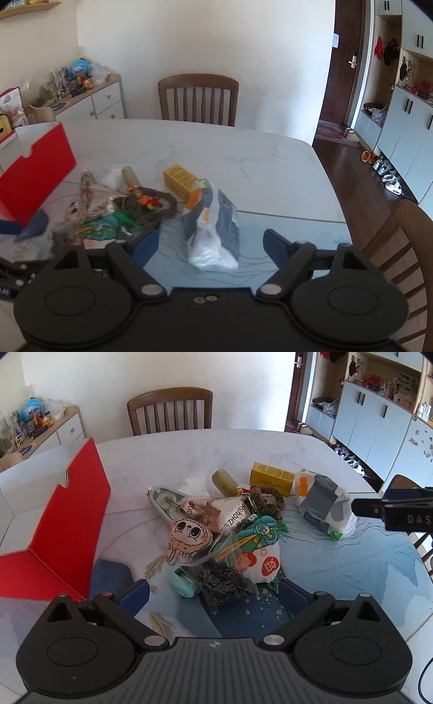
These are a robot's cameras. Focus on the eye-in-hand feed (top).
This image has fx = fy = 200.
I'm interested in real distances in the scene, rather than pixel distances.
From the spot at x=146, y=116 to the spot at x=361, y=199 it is 184 centimetres.
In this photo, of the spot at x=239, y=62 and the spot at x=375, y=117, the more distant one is the spot at x=375, y=117.
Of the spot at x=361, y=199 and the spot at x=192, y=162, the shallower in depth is the spot at x=192, y=162.
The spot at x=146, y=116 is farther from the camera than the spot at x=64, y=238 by 107 centimetres.
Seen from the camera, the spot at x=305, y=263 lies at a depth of 7 centimetres.
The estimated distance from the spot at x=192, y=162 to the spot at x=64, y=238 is 27 centimetres.
